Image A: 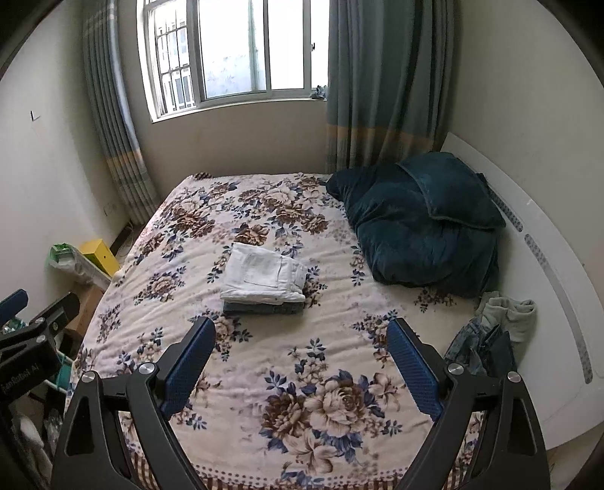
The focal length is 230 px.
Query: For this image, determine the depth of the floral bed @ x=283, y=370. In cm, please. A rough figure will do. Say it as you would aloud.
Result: Seventy-two centimetres.
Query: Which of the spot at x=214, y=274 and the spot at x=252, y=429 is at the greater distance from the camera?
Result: The spot at x=214, y=274.
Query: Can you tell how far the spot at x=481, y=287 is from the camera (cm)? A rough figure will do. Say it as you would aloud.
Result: Eighty-nine centimetres.
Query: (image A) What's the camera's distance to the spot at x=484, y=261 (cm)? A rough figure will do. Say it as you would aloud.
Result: Eighty-six centimetres.
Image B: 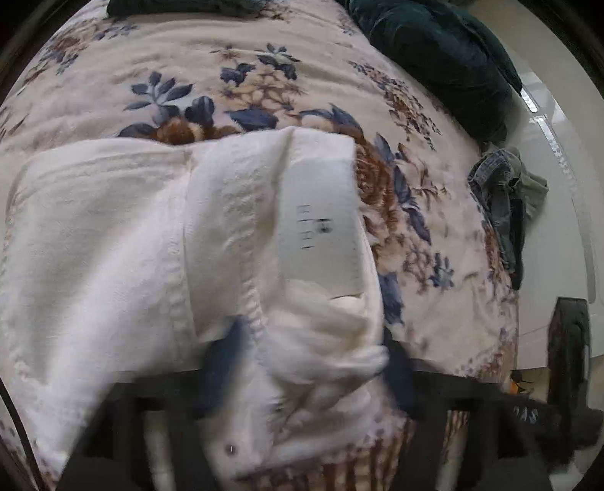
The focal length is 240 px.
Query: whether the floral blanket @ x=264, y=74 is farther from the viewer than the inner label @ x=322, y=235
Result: Yes.
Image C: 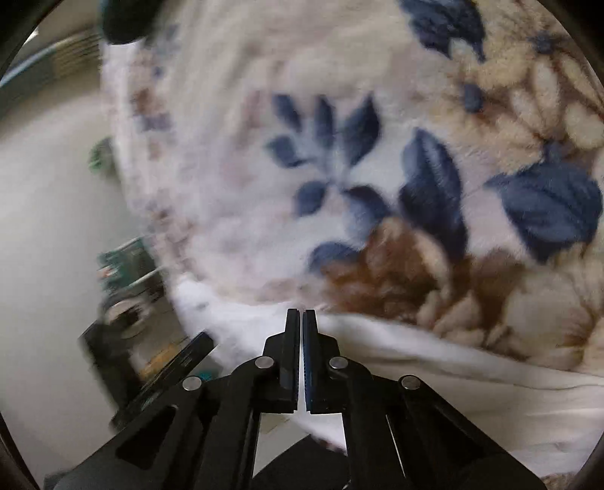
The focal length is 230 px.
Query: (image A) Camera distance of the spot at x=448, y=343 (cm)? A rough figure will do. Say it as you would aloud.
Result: Eighty centimetres.
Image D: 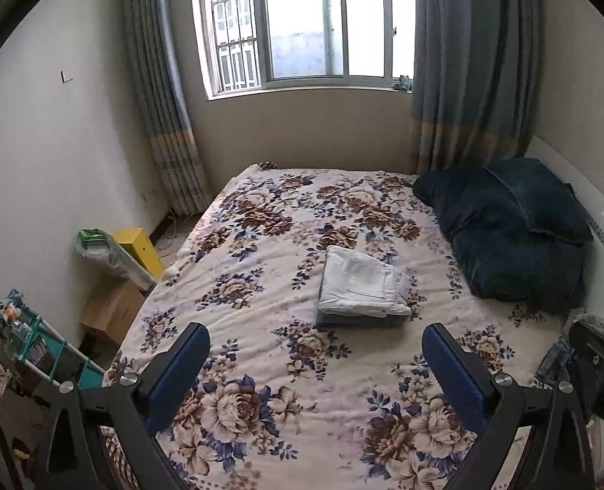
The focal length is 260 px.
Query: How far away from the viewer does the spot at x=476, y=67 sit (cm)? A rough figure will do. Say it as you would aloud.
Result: Ninety-three centimetres.
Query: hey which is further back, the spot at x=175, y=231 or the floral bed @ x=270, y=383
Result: The spot at x=175, y=231.
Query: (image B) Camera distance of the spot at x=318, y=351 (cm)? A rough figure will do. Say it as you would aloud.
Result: Ten centimetres.
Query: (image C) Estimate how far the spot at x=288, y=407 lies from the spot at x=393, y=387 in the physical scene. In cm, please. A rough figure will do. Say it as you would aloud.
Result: Four centimetres.
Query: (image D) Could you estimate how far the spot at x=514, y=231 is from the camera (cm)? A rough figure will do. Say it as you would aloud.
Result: Seventy centimetres.
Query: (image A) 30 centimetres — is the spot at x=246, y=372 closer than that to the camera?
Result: No.
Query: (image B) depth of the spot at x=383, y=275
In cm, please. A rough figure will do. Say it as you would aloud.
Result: Twenty-one centimetres.
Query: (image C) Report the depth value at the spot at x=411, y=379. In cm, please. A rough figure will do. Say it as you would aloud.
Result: Seven centimetres.
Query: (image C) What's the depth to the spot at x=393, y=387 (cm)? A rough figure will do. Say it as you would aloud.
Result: Seven centimetres.
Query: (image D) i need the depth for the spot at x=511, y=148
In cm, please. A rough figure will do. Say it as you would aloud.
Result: One hundred fourteen centimetres.
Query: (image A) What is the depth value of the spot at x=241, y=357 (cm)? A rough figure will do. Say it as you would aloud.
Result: Seventy-three centimetres.
